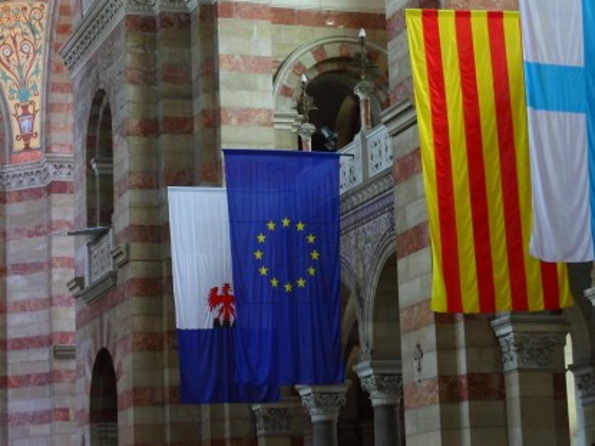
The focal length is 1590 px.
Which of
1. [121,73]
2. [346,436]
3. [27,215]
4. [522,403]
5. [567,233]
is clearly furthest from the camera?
[27,215]

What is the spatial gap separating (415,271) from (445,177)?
2.48m

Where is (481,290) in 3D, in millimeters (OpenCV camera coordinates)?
(1603, 589, 13928)

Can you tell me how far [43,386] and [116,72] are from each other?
12.1m

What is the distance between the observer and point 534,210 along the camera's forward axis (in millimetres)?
12327

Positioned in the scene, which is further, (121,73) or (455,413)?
(121,73)

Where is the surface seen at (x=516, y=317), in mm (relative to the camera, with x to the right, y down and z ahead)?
(2135, 921, 15526)

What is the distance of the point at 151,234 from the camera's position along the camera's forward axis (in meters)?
23.0

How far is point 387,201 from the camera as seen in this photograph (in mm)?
20275

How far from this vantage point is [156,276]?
75.1ft

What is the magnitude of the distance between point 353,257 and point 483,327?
18.5 feet

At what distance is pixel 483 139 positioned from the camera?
46.1 ft

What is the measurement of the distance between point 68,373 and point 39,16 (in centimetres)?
797

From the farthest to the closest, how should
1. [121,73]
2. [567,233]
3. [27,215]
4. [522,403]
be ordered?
[27,215] > [121,73] > [522,403] > [567,233]

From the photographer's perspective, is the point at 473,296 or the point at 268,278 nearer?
the point at 473,296

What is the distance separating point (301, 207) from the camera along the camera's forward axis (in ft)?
60.8

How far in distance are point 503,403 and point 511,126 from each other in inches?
123

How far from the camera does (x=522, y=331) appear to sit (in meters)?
15.6

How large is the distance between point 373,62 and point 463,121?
9482 mm

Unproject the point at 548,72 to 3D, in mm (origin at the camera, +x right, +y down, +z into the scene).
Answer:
(1978, -1188, 12574)

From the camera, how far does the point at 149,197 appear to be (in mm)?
23008

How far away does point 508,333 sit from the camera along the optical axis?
1560 centimetres
